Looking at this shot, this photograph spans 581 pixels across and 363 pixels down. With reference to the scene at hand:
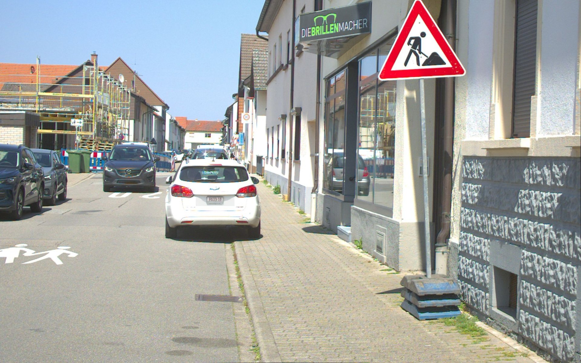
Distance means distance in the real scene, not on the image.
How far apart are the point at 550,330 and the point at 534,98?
6.86 feet

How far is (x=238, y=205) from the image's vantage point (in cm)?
1873

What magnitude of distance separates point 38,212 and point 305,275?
44.1 ft

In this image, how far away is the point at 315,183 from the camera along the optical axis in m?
27.4

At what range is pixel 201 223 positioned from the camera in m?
18.5

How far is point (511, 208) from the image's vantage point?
8684 mm

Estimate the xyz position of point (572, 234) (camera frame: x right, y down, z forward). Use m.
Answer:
(1.96, 0.39, 7.15)

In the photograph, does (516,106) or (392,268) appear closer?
(516,106)

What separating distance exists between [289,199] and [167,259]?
17.7 meters

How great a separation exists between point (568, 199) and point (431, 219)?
607 cm

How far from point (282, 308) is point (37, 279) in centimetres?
361

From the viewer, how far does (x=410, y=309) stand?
1022cm

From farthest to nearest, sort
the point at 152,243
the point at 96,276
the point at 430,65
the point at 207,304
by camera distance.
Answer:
the point at 152,243 → the point at 96,276 → the point at 207,304 → the point at 430,65

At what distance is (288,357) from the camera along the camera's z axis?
321 inches

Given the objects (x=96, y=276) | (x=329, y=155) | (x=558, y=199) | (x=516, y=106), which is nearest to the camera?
(x=558, y=199)

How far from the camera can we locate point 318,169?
2734 cm

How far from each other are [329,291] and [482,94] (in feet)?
10.8

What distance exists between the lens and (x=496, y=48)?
937cm

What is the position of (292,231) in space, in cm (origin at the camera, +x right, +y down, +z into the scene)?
(8, 109, 2140)

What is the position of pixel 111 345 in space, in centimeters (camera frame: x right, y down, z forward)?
(-145, 136, 845)

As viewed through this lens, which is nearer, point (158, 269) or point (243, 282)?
point (243, 282)

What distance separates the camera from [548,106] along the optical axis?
780 centimetres

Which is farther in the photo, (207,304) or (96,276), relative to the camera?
(96,276)
